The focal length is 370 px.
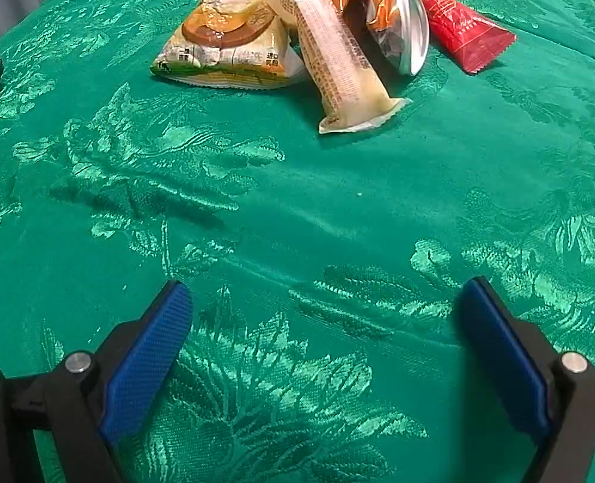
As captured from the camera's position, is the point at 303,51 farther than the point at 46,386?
Yes

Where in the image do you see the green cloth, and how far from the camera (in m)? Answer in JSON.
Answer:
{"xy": [383, 185], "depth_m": 0.138}

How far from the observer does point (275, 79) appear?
16.8 cm

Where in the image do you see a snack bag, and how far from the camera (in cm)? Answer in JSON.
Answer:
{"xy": [228, 37], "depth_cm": 16.6}

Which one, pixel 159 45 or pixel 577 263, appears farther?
pixel 159 45

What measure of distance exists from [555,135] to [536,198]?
0.051m

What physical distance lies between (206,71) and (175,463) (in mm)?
177

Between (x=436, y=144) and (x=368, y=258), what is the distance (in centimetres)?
6.6

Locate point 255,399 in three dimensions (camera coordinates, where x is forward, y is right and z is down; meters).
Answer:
(0.101, -0.013, 0.047)

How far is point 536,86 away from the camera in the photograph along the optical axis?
6.64 inches

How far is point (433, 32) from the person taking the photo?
0.632ft

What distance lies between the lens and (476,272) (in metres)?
0.115

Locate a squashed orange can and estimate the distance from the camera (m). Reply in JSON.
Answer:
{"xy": [383, 2], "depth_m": 0.138}

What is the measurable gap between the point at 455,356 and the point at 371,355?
2.6 cm

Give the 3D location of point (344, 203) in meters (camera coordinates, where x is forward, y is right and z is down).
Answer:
(0.134, 0.017, -0.014)

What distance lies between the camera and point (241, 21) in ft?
0.540

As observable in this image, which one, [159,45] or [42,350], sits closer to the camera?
[42,350]

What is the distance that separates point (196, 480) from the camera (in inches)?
3.48

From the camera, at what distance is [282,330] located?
0.112m

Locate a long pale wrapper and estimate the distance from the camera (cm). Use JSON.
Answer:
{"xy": [338, 59], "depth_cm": 14.0}

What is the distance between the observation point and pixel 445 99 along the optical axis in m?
0.166

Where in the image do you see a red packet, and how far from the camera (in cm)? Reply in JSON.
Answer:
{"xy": [461, 26], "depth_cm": 17.9}
